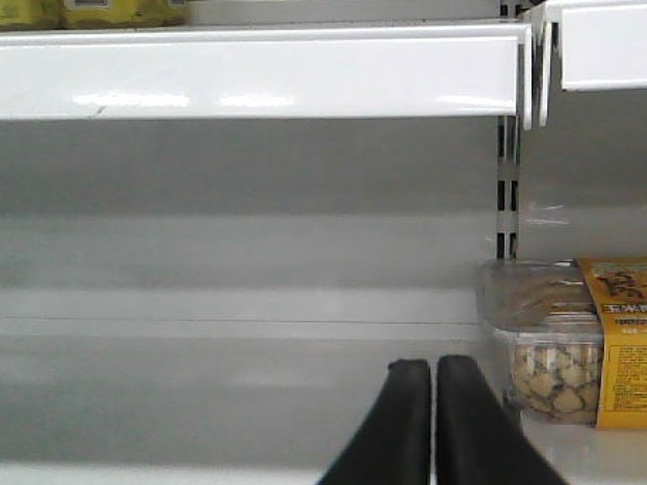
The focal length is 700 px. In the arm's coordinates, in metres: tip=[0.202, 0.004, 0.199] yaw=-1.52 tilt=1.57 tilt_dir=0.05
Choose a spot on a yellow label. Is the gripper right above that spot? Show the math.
Yellow label: pixel (642, 343)
Going straight down, the gripper lands: below the image
Gap right in the image ≈ 0.150 m
Gap up in the image ≈ 0.316 m
Image right, in the arm's axes = (cos(yaw), sin(yaw)) = (cos(-1.52), sin(-1.52)) = (0.051, -0.999)
Image up, in the arm's axes = (-sin(yaw), cos(yaw)) = (0.999, 0.051)
Move = gap right · image right + gap up · image up = 0.150 · (0.051, -0.999) + 0.316 · (0.999, 0.051) = (0.323, -0.134) m
New position = tip + move = (0.202, 0.004) + (0.323, -0.134) = (0.525, -0.130) m
Length of the move = √(0.323² + (-0.134)²) = 0.350 m
Lined up (within 0.02 m)? 0.350 ≥ 0.02, so no
